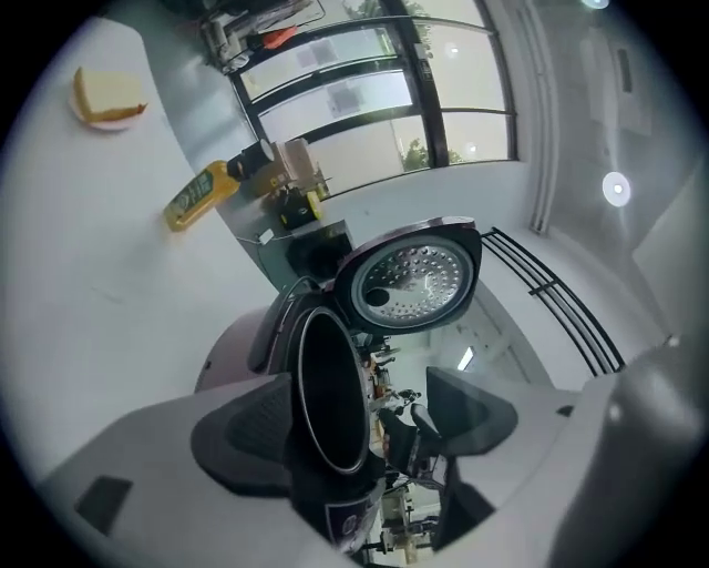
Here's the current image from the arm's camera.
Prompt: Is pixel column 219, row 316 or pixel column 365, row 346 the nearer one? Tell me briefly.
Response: That would be pixel column 219, row 316.

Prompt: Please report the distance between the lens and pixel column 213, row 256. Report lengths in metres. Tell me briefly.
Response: About 0.27 meters.

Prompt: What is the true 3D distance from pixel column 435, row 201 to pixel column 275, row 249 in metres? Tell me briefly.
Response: Estimated: 2.54 meters.

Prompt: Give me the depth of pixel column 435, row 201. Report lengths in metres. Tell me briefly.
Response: Depth: 2.45 meters.

